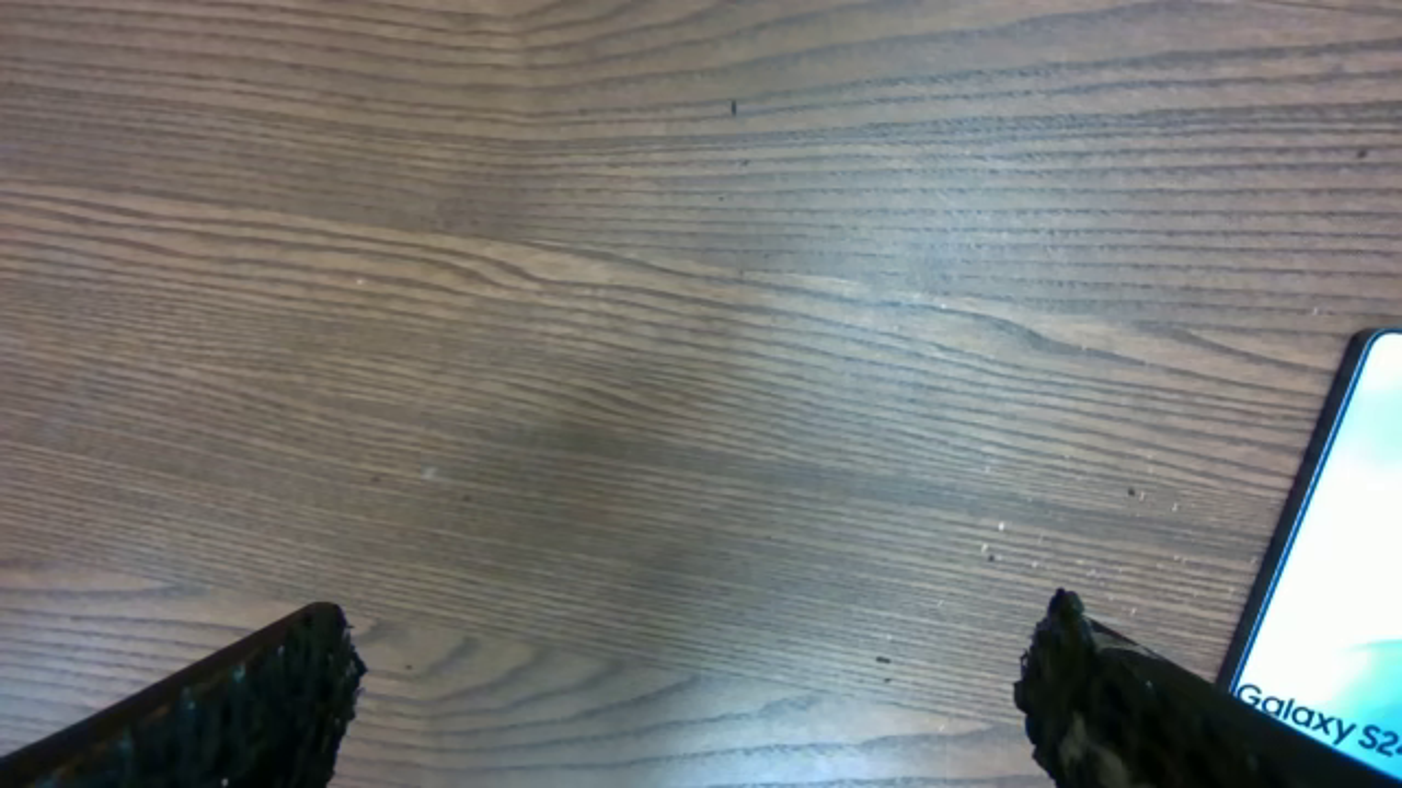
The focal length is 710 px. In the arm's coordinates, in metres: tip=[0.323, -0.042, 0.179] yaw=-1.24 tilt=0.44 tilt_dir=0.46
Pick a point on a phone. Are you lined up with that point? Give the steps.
Phone: pixel (1311, 666)
Spot straight below the gripper: (730, 470)
Error right in the picture ≈ 0.217 m
Error up in the picture ≈ -0.068 m
Picture right, in the arm's axes = (cos(yaw), sin(yaw)) = (cos(-1.24), sin(-1.24)) = (0.325, -0.946)
Picture up, in the arm's axes = (-sin(yaw), cos(yaw)) = (0.946, 0.325)
Move = error right · picture right + error up · picture up = 0.217 · (0.325, -0.946) + (-0.068) · (0.946, 0.325) = (0.006, -0.227) m
Goal = tip + move = (0.323, -0.042) + (0.006, -0.227) = (0.329, -0.269) m
Length of the move = √(0.006² + (-0.227)²) = 0.227 m
Lined up (within 0.02 m)? 0.227 ≥ 0.02, so no
